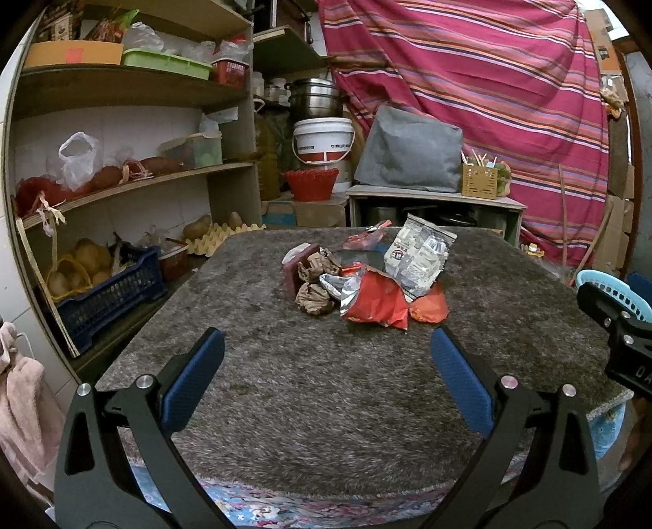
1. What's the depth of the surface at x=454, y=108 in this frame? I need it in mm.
1006
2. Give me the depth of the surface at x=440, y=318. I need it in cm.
28.0
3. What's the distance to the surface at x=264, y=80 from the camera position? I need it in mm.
1155
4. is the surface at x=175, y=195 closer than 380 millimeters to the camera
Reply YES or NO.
NO.
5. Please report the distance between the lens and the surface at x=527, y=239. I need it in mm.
1143
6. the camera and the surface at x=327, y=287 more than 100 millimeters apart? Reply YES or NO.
YES.
